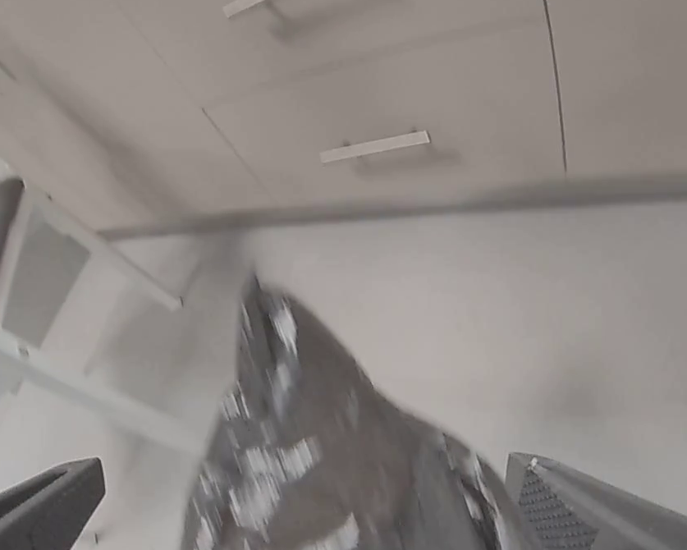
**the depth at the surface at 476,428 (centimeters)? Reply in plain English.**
The image puts the surface at 476,428 at a depth of 50.1 centimeters.

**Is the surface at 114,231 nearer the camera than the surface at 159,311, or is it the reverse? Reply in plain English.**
Comparing the surface at 114,231 with the surface at 159,311, the nearer to the camera is the surface at 159,311.

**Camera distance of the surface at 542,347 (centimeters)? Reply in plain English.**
From the lens, the surface at 542,347 is about 52.1 centimeters away.

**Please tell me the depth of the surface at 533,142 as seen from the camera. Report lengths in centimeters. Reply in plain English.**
The surface at 533,142 has a depth from the camera of 47.6 centimeters.

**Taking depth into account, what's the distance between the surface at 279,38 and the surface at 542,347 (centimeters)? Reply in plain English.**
The estimated distance from the surface at 542,347 to the surface at 279,38 is 49.1 centimeters.

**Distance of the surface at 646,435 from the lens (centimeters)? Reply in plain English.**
The distance between the lens and the surface at 646,435 is 41.3 centimeters.

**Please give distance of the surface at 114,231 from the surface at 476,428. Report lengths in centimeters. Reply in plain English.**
The surface at 114,231 and the surface at 476,428 sit about 101.4 centimeters from each other.

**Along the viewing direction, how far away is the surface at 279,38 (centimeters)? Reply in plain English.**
From the viewpoint of this photo, the surface at 279,38 is 42.9 centimeters away.

